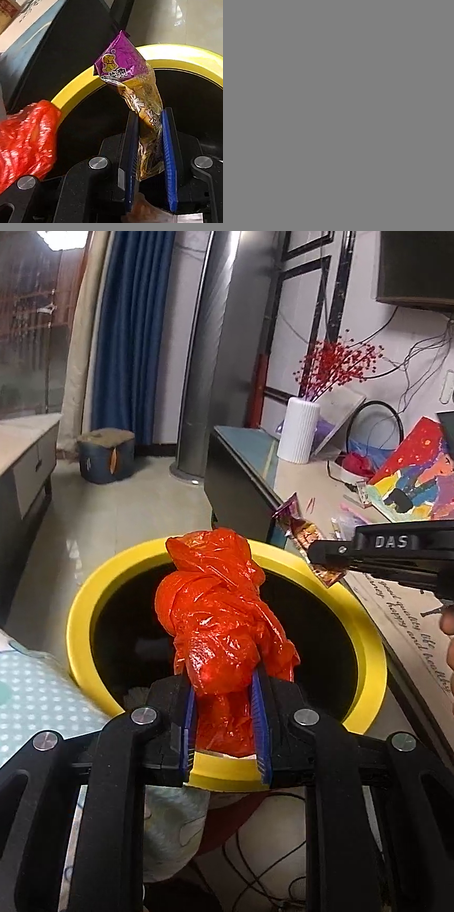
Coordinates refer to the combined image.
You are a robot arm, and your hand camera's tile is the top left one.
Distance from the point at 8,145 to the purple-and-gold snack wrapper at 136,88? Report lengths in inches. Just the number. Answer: 3.9
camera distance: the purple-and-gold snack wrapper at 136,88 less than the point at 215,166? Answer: No
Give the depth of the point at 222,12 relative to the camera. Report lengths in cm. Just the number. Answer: 86.0
